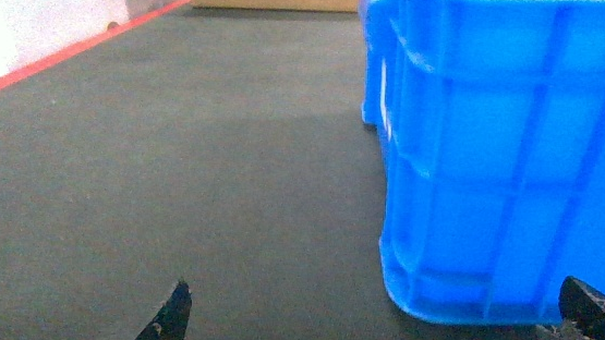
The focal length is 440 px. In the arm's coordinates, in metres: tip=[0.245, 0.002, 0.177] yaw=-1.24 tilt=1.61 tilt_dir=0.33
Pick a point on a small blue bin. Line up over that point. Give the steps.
Small blue bin: at (521, 104)
Going straight down, the gripper lands: below the picture
Gap right in the picture ≈ 0.063 m
Gap up in the picture ≈ 0.094 m
Picture right, in the arm's axes = (cos(yaw), sin(yaw)) = (cos(-1.24), sin(-1.24)) = (0.325, -0.946)
Picture up, in the arm's axes = (-sin(yaw), cos(yaw)) = (0.946, 0.325)
Move = gap right * picture right + gap up * picture up = 0.063 * (0.325, -0.946) + 0.094 * (0.946, 0.325) = (0.109, -0.029) m
Target = tip + move = (0.245, 0.002) + (0.109, -0.029) = (0.354, -0.027) m
Length of the move = sqrt(0.109^2 + (-0.029)^2) = 0.113 m
Lined up to begin with (within 0.02 m)? 0.113 >= 0.02, so no
